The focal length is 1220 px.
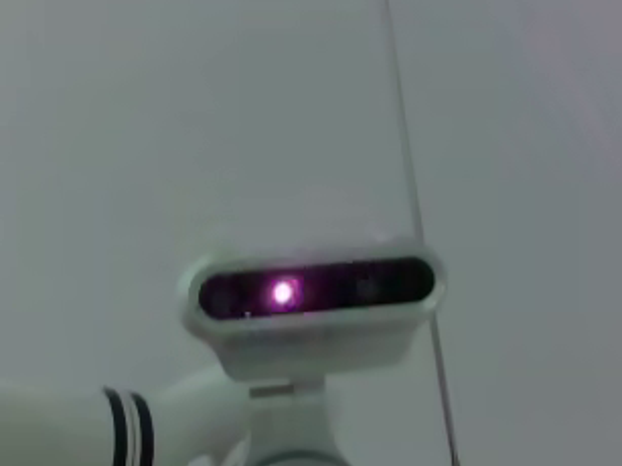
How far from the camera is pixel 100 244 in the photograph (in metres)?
0.772

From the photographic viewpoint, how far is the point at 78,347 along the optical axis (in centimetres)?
77.2

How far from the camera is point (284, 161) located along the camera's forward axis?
771 millimetres

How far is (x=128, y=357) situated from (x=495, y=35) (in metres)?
0.304

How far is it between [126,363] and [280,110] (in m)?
0.187

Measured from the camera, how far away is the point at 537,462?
30.43 inches

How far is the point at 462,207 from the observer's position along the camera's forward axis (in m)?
0.770

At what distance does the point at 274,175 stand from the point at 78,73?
0.139 metres

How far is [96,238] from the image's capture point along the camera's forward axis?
30.40 inches

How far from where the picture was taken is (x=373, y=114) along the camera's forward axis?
77.0cm

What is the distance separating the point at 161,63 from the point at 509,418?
0.312 metres

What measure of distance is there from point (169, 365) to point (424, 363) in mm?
161

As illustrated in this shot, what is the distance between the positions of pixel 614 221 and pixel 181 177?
0.887ft

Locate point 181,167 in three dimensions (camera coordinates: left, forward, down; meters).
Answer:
(0.082, 0.771, -0.042)

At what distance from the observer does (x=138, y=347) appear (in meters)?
0.772

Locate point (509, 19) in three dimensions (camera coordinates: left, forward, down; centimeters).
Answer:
(-12.1, 76.9, -13.1)

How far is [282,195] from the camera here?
77.1cm

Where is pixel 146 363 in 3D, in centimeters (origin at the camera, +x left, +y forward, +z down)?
(10.4, 77.2, 8.3)
